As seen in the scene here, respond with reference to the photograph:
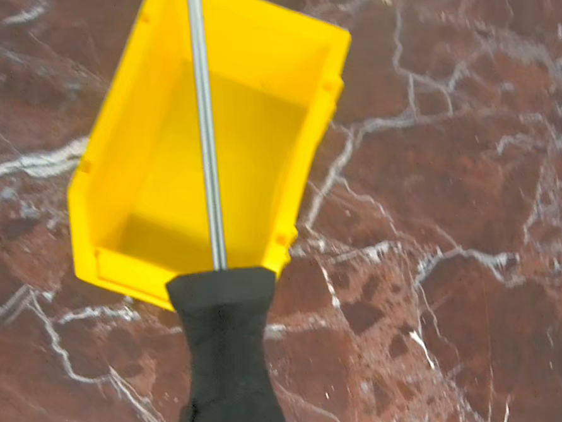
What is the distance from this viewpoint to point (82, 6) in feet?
1.106

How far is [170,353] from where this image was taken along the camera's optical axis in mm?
284

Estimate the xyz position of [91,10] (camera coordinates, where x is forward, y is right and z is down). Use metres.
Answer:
(0.337, -0.148, -0.142)

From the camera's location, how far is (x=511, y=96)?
360 millimetres

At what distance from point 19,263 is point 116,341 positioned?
8.7 centimetres

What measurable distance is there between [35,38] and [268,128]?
18.9cm

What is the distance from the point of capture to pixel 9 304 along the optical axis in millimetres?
279

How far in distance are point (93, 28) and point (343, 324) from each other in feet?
0.924

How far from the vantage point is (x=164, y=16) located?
0.874 ft

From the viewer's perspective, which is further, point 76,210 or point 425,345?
point 425,345

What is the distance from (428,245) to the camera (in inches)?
12.75

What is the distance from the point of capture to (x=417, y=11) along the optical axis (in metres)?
0.368

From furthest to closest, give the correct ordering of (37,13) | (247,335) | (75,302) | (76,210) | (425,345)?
(37,13) → (425,345) → (75,302) → (76,210) → (247,335)

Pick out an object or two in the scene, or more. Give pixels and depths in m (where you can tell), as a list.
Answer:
- yellow bin (99, 204): 0.247 m
- screwdriver (229, 362)

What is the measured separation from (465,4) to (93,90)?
30.0 centimetres

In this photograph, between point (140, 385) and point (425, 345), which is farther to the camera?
point (425, 345)

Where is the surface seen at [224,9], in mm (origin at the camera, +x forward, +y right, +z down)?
(268, -36, -110)

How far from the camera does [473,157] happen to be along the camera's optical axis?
13.56 inches
